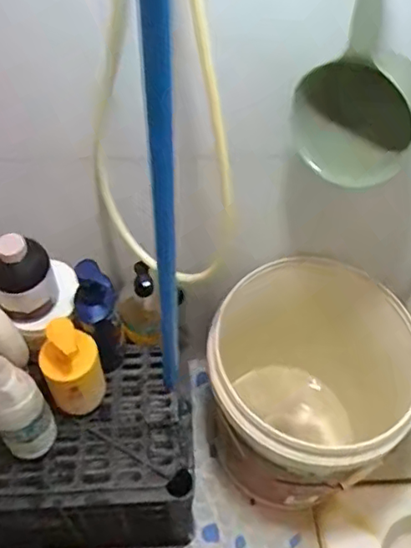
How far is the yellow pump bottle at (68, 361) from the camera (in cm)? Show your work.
Edges: (52, 320), (93, 411)
Real size ≈ 14.0 cm
Apparent size = √((93 − 52)² + (411 − 320)²) = 100 px
Focal length ≈ 560 px
Depth = focal length × real size / apparent size = 560 × 14.0 / 100 = 78.4 cm
